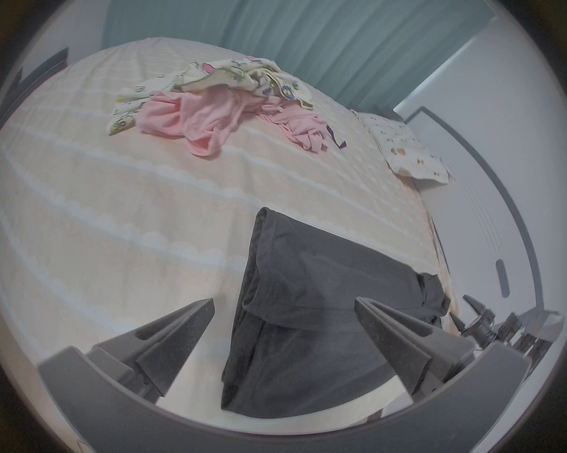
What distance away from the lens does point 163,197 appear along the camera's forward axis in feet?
0.44

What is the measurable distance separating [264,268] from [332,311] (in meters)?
0.09

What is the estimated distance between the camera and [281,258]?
152 millimetres

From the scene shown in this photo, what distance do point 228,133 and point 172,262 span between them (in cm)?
20.0

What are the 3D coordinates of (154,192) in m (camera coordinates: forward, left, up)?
(0.130, 0.134, 0.036)

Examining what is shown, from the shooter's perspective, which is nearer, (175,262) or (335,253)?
(175,262)

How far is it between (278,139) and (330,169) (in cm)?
12.6

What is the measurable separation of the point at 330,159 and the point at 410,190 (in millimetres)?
669

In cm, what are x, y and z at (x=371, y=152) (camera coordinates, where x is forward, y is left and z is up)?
(56.0, -37.6, 31.8)

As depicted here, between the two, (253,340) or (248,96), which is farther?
(248,96)

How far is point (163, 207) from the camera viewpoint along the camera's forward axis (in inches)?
5.10

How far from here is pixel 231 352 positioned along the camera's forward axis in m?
0.10

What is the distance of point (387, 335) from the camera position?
0.05 metres

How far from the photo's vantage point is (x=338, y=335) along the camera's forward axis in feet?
0.46

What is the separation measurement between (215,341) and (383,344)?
4.88 inches

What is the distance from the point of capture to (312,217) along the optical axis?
22.0cm

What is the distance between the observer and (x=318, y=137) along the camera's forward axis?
286mm

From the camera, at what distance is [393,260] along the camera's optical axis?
0.25 m

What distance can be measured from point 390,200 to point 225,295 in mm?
512

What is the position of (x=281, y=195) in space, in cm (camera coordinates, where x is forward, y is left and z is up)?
(21.0, 0.2, 4.2)

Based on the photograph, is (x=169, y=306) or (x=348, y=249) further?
(x=348, y=249)

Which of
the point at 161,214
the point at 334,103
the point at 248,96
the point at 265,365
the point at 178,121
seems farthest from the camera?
the point at 334,103

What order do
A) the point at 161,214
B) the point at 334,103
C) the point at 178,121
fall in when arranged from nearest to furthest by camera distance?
the point at 161,214, the point at 178,121, the point at 334,103
